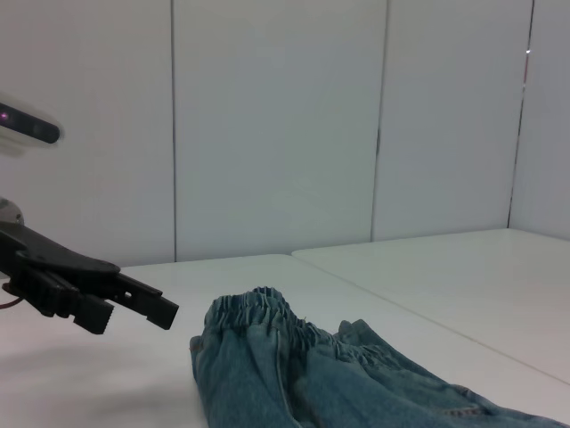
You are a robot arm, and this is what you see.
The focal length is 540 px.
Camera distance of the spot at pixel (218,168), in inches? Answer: 33.3in
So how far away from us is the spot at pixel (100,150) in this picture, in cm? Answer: 76.1cm
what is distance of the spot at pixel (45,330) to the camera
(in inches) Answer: 22.2in
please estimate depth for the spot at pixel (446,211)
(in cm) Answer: 110.2cm
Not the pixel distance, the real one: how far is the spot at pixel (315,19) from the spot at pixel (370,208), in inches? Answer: 13.7in
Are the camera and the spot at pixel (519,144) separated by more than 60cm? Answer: yes
